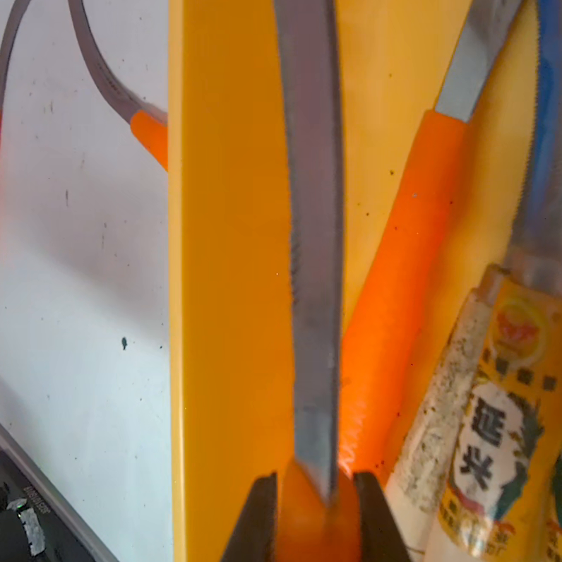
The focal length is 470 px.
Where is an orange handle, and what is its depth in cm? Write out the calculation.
Position in the image: (387, 315)
Edge pixels: (363, 285), (425, 301)
Size in pixels = √((425 − 363)² + (301 − 285)²) = 64 px
Physical size ≈ 2.0 cm
Distance from the camera = focal length × physical size ÷ size in pixels = 470 × 2.0 ÷ 64 = 14.7 cm
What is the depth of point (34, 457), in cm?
42.4
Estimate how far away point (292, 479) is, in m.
0.075
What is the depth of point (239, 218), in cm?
15.2
